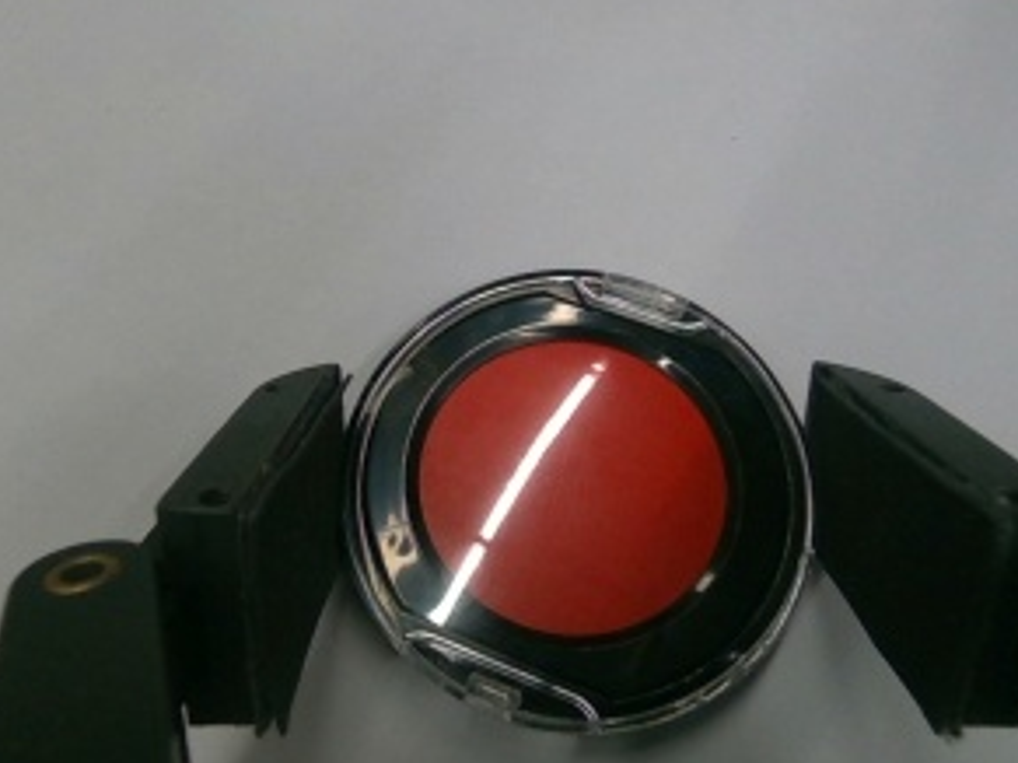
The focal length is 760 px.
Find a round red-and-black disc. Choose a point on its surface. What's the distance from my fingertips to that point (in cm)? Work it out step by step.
Where the fingertips would meet: at (559, 424), depth ~ 11.4 cm
Round red-and-black disc: at (582, 488), depth ~ 8.4 cm
Forward = object depth - fingertip depth = 8.4 - 11.4 = -3.0 cm
Right of the fingertips ~ 0.0 cm
Down from the fingertips ~ 0.5 cm
Total distance = sqrt(forward**2 + right**2 + down**2) = sqrt((-3.0)**2 + 0.0**2 + 0.5**2) = 3.0 cm
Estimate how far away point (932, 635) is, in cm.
7.1
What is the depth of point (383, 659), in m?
0.095
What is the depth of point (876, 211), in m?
0.129
